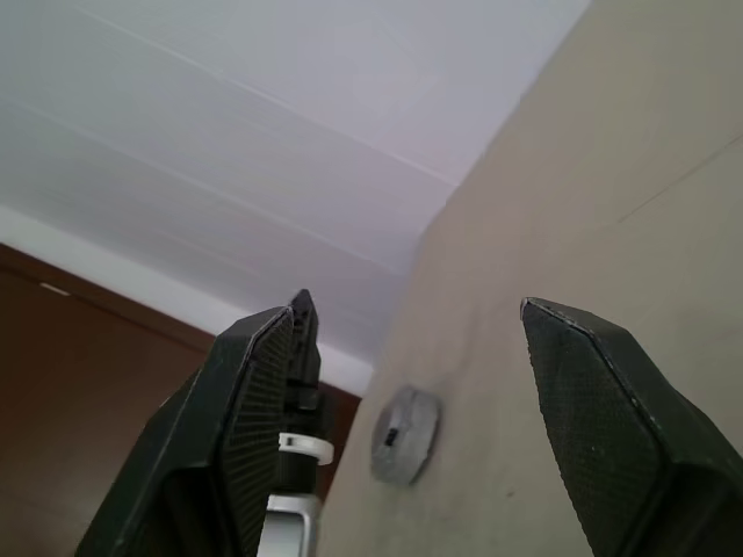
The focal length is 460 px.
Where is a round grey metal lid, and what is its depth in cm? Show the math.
Pixel: (409, 420)
Opposite edges: (392, 483), (415, 389)
Apparent size = √((415 − 392)² + (483 − 389)²) = 97 px
True size ≈ 8.5 cm
Distance = focal length × true size ÷ apparent size = 460 × 8.5 ÷ 97 = 40.3 cm
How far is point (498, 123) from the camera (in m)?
0.700
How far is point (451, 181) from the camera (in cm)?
83.0
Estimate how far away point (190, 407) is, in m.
0.064
